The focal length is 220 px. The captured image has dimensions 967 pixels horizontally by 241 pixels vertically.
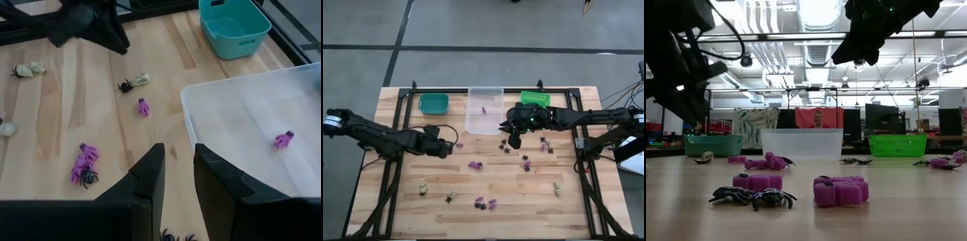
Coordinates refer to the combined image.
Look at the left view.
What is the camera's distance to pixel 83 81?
42.6 centimetres

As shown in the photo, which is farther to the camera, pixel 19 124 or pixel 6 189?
pixel 19 124

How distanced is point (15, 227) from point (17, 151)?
37.2 centimetres

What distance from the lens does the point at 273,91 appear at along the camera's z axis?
1.206 ft

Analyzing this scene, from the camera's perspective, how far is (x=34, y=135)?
0.36 m

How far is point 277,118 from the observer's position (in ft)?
1.14

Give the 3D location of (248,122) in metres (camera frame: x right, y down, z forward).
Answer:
(0.141, 0.003, 0.349)

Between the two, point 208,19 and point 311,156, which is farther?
point 208,19

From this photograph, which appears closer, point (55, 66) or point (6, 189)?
point (6, 189)

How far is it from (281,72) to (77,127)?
0.33m

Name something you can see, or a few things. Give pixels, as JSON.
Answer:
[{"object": "clear bin", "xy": [271, 127]}]

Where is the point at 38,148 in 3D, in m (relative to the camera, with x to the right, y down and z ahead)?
(-0.195, 0.044, 0.347)

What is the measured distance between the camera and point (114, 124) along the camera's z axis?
0.36 meters

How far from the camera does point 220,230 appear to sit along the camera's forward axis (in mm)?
73

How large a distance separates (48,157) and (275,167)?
33.7cm

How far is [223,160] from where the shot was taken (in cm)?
8.6

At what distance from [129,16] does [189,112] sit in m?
0.31

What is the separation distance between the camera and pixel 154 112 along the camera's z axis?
373 mm
